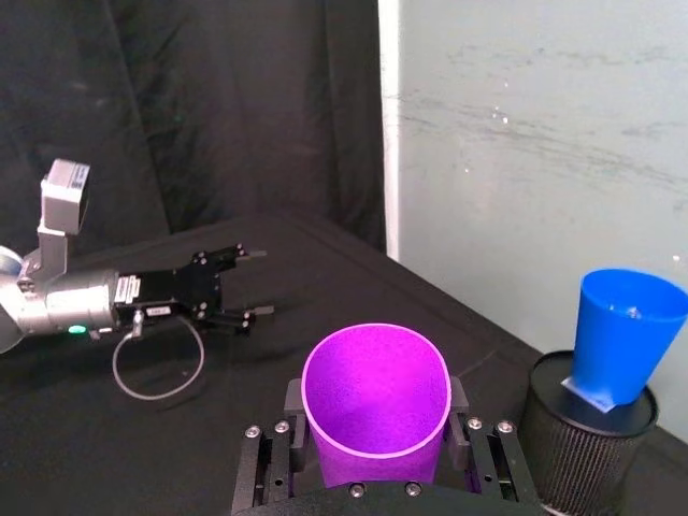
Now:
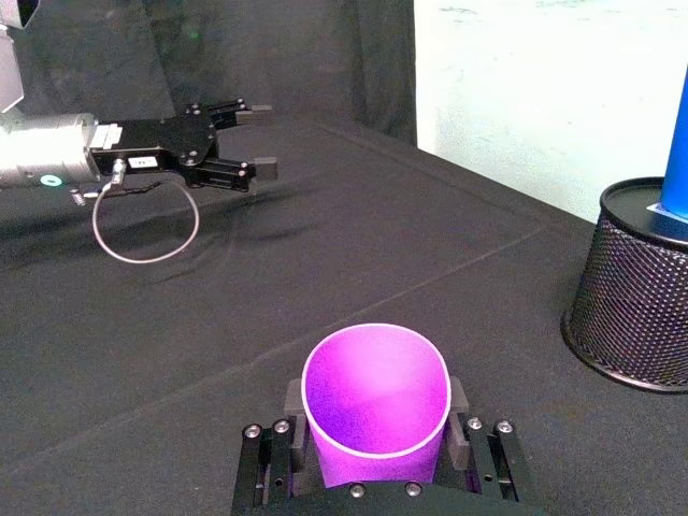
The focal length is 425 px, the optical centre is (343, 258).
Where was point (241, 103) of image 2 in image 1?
[240, 249]
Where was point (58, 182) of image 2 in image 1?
[83, 329]
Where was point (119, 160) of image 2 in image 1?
[138, 311]
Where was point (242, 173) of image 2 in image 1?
[245, 324]
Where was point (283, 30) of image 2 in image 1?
[266, 138]
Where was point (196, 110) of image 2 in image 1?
[202, 259]
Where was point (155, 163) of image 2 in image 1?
[168, 311]
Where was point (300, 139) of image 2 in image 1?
[282, 240]
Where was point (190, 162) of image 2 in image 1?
[201, 316]
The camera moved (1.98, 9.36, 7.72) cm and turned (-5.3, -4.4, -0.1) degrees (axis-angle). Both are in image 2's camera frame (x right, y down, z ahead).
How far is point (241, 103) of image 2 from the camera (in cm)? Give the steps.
Match in image 1: (240, 249)
Lens distortion: small
With the camera's turn undone = (240, 249) rotated by (5.3, 4.4, 0.1) degrees = (274, 210)
Disparity in y = 210 - 103 = 107 px
Pixels from centre = 210 - 258 = -48 px
Depth = (focal length * move down - pixels from centre * move ahead) / disparity = (425 * 9.36 - (-48) * 7.72) / 107 = (3978 - (-370.56)) / 107 = 4348.56 / 107 = 40.6 cm
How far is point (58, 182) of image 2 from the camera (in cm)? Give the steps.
Match in image 1: (83, 329)
Lens distortion: small
With the camera's turn undone = (83, 329) rotated by (5.3, 4.4, 0.1) degrees = (128, 287)
Disparity in y = 287 - 182 = 105 px
Pixels from centre = 287 - 258 = 29 px
Depth = (focal length * move down - pixels from centre * move ahead) / disparity = (425 * 9.36 - 29 * 7.72) / 105 = (3978 - 223.88) / 105 = 3754.12 / 105 = 35.8 cm
